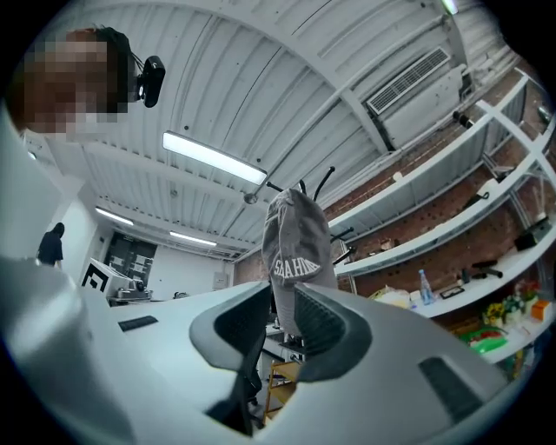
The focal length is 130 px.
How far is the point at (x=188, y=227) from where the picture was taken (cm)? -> About 328.6 cm.
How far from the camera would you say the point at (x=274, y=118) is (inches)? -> About 49.9 in.
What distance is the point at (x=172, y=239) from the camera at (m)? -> About 3.509 m.
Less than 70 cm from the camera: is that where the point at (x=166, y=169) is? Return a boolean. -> False
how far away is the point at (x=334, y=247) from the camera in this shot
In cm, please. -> About 180.7 cm.
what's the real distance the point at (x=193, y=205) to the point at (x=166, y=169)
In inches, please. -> About 42.2 in.
